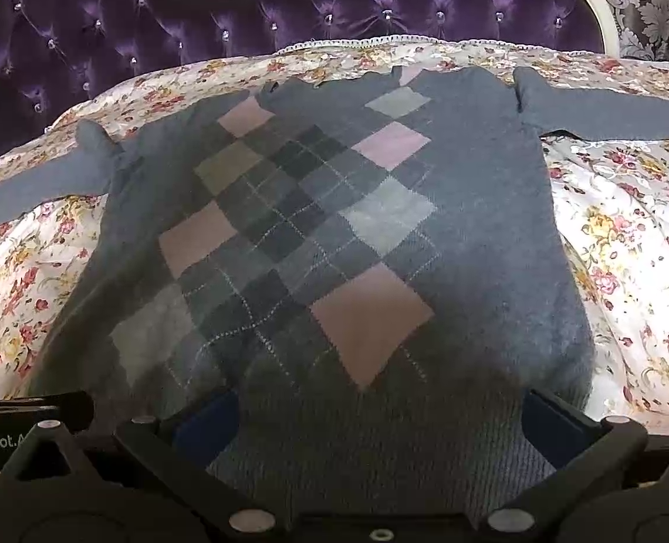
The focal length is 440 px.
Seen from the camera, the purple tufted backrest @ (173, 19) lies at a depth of 66.6 centimetres.
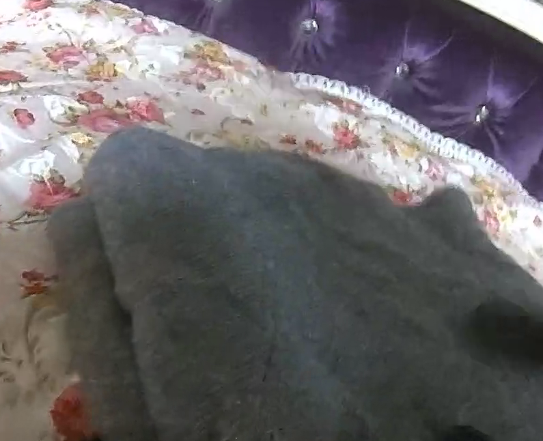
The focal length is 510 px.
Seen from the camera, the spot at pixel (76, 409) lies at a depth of 13.3 centimetres.
